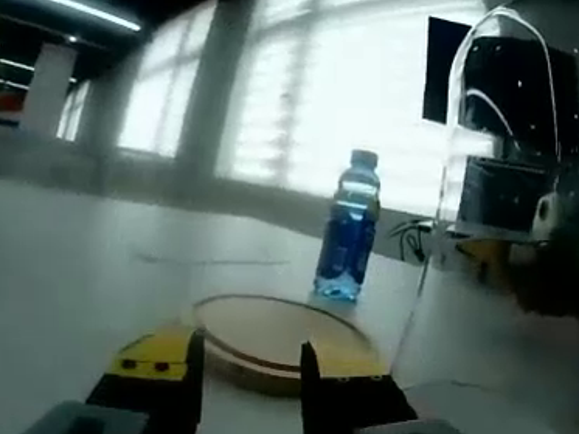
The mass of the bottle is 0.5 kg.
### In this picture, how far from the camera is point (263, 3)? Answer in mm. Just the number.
2305

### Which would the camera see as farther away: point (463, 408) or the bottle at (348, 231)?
bottle at (348, 231)

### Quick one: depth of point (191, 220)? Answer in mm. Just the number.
945

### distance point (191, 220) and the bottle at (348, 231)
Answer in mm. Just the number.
623

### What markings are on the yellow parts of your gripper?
There are small dark round spots on the yellow parts.

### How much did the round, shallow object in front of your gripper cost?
I can't tell its cost from the photo.

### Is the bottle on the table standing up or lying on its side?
standing up

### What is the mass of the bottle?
0.5 kg

